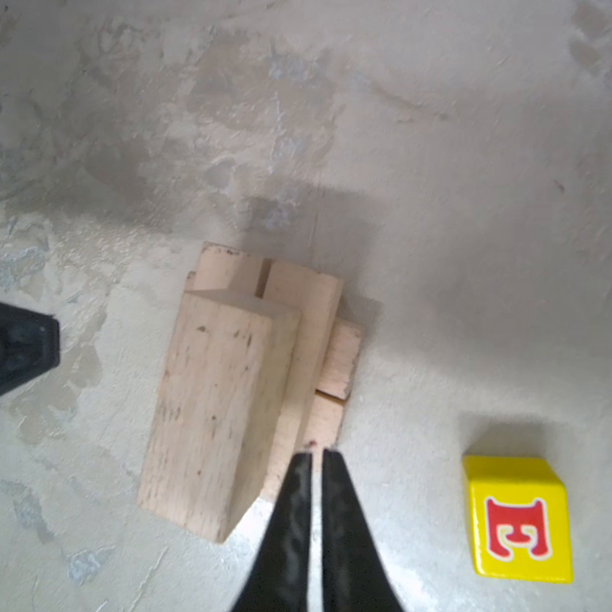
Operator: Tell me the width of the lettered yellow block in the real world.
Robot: Close to 3.0 cm.
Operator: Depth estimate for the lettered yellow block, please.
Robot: Looks like 12.7 cm.
